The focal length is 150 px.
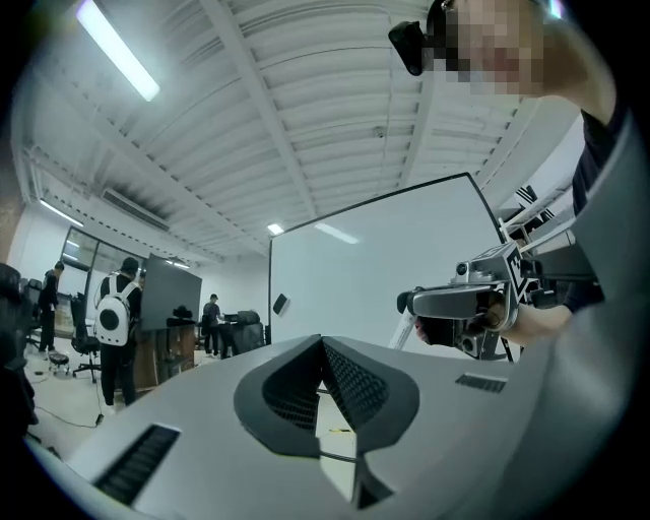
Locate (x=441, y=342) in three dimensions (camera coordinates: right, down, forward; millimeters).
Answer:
(174, 127, 177)

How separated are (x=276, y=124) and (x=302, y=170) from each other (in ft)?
2.649

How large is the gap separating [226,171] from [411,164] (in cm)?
249.1

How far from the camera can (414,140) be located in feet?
4.701

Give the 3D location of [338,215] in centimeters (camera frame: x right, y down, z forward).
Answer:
(8.2, -22.3, 81.1)

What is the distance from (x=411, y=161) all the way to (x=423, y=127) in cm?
52.1

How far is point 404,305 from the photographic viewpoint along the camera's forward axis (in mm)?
174

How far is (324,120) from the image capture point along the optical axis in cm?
128.8

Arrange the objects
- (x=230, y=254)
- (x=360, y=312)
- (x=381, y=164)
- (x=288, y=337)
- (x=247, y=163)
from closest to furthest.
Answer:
(x=360, y=312)
(x=288, y=337)
(x=247, y=163)
(x=381, y=164)
(x=230, y=254)

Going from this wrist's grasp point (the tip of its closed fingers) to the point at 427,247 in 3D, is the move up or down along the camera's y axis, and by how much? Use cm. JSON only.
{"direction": "up", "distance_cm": 9.4}

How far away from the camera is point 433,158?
1.727 m

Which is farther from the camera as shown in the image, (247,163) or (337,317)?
(247,163)

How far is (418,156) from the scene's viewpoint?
1564 mm

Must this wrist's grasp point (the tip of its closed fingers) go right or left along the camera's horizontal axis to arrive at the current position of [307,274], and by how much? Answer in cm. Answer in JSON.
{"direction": "left", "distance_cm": 9.4}

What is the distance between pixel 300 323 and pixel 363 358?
752mm

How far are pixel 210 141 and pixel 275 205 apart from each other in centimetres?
146.2

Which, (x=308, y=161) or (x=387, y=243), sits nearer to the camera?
(x=387, y=243)

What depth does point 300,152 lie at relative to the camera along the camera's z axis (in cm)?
165.6

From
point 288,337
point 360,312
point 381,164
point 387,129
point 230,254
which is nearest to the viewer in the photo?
point 360,312

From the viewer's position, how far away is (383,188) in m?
2.381

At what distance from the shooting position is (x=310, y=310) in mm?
739

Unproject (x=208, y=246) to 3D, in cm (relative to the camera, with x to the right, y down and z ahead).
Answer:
(-332.2, -30.8, 384.1)

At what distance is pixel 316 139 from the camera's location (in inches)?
59.36

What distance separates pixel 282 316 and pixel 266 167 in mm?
1885

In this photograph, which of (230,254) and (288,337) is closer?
(288,337)

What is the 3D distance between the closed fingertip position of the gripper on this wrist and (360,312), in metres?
0.574

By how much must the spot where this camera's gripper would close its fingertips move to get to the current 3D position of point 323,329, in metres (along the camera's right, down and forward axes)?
(-0.008, 0.290, 0.573)
